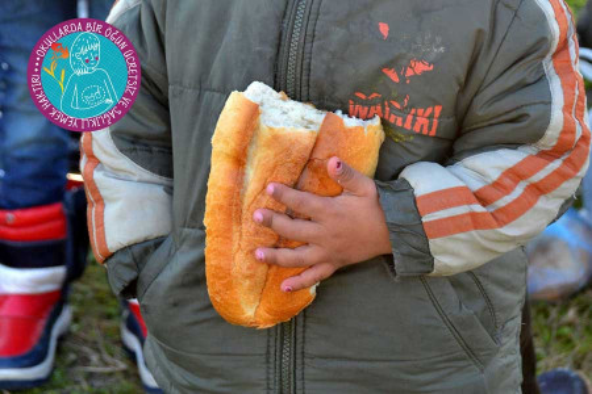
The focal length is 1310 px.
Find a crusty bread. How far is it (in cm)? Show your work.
Position in the image: (241, 187)
Edges: (228, 321), (301, 103)
Apparent size = sqrt((301 - 228)^2 + (321 - 103)^2) = 230 px
Actual size ≈ 19.6 cm
Distance from the camera = focal length * actual size / apparent size = 1310 * 19.6 / 230 = 111.6 cm
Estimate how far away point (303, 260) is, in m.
1.11
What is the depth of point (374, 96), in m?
1.13
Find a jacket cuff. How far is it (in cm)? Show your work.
Position in the image: (404, 229)
Edges: (392, 181), (417, 275)
Apparent size = sqrt((417 - 392)^2 + (275 - 181)^2) = 97 px
Actual size ≈ 8.3 cm
Distance from the camera = focal length * actual size / apparent size = 1310 * 8.3 / 97 = 112.1 cm
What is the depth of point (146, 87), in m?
1.23
